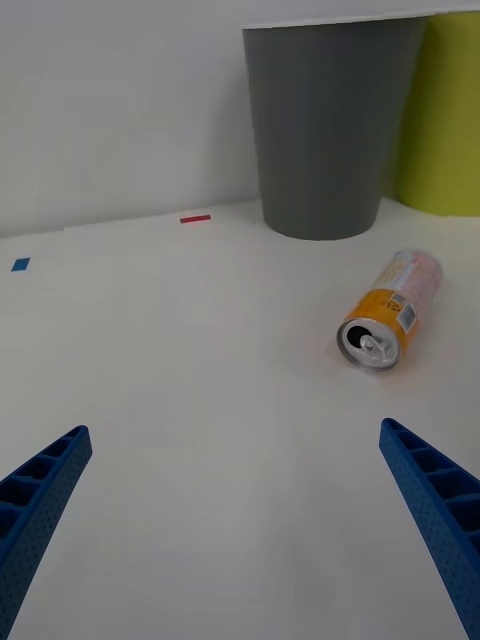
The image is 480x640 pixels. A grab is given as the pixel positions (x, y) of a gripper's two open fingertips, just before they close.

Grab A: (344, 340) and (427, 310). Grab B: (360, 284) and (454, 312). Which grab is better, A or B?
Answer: B

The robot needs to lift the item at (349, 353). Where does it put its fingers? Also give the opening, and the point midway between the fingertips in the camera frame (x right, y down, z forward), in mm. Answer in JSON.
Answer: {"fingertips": [[353, 295], [445, 330]], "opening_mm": 84, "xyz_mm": [138, -9, 343]}

